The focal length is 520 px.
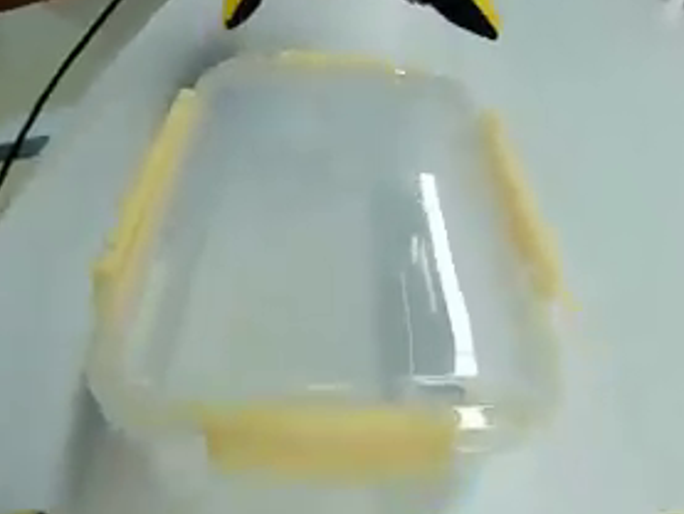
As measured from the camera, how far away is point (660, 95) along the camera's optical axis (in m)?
0.527

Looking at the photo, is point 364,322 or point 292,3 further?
point 292,3

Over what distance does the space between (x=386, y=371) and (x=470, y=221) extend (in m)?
0.122

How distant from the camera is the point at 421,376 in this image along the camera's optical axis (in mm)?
225

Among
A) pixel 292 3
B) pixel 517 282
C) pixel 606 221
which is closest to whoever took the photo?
pixel 517 282

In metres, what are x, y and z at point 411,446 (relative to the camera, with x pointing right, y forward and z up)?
(0.017, 0.122, -0.046)

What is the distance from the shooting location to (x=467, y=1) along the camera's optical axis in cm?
29.3

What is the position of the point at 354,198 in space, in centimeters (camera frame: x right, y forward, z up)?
(0.7, 31.0, 3.5)

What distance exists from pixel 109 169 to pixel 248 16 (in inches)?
5.23

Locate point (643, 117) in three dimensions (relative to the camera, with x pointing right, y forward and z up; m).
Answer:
(0.311, 0.466, 0.152)

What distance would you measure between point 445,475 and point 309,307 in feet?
0.332

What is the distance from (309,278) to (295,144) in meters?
0.122

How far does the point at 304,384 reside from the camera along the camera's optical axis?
0.709 ft

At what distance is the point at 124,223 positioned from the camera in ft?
0.522

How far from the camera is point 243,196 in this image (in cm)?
30.4

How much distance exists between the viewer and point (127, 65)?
42.9 cm

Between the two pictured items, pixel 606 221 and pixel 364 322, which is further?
pixel 606 221

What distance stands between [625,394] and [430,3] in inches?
10.24

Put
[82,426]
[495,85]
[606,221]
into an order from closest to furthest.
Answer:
[82,426]
[606,221]
[495,85]

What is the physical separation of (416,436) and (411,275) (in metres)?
0.153

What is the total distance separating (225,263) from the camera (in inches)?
10.40

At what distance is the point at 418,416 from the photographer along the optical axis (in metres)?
0.122

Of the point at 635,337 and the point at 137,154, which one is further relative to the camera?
the point at 137,154
